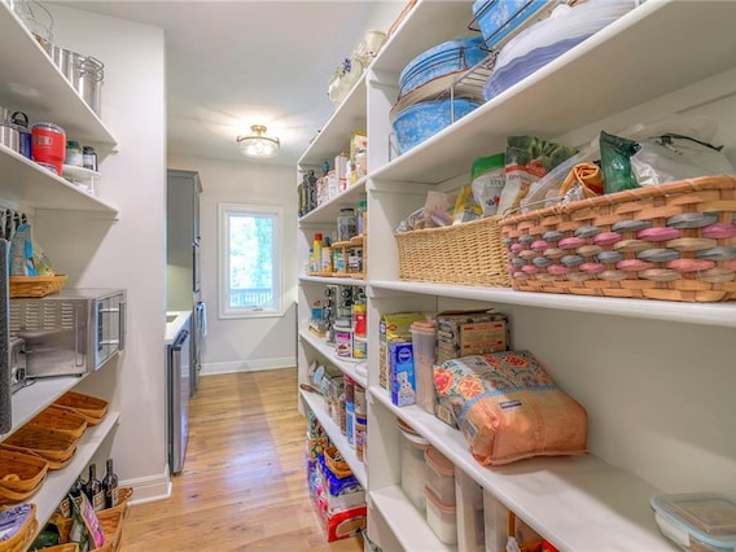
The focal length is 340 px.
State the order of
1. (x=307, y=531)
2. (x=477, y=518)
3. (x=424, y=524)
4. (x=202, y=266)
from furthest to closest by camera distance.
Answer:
1. (x=202, y=266)
2. (x=307, y=531)
3. (x=424, y=524)
4. (x=477, y=518)

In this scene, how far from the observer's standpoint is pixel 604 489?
0.69m

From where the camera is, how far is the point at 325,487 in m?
1.63

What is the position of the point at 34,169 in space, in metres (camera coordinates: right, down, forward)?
(-1.04, -0.33, 1.01)

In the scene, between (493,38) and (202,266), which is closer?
(493,38)

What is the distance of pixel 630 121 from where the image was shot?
73 cm

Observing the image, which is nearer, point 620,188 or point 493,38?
point 620,188

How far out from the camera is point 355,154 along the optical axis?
1.44 m

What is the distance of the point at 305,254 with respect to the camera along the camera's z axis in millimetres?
2412

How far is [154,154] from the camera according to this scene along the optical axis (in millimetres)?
1849

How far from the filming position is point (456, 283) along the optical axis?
2.93ft

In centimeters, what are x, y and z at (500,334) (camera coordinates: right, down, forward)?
(38, 17, 101)

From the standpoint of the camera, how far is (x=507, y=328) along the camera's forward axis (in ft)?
3.39

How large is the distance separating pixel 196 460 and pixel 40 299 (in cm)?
145

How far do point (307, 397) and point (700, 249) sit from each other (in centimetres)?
201

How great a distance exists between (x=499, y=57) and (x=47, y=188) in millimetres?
1613

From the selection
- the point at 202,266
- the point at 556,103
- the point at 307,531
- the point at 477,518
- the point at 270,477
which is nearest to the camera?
the point at 556,103

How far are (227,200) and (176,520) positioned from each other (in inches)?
128

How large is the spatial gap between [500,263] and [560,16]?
44 centimetres

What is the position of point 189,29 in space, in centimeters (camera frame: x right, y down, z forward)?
(-101, -139, 188)

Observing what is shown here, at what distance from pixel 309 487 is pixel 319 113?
2790mm

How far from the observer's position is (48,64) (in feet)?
3.60

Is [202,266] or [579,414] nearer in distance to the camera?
[579,414]
